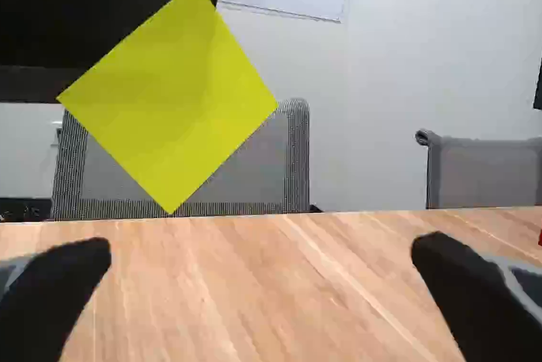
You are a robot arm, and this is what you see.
Any idea how wide the yellow-green sticky note is? Answer: ~76 mm
